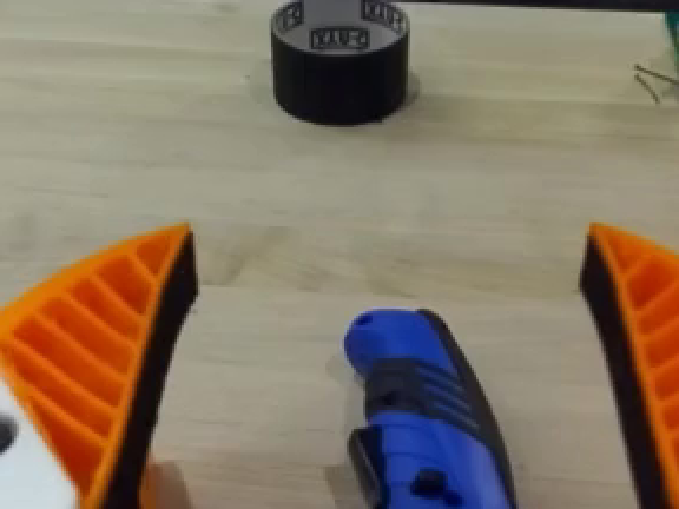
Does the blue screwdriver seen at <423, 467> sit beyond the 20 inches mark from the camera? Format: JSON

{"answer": false}

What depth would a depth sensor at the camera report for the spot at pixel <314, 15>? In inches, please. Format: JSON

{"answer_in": 21.1}

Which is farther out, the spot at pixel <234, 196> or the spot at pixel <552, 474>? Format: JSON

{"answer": "spot at pixel <234, 196>"}

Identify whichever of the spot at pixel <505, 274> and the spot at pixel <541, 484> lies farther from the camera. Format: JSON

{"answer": "spot at pixel <505, 274>"}

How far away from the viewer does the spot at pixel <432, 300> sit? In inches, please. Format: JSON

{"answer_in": 16.1}

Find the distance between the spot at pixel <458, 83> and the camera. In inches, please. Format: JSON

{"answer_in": 21.9}

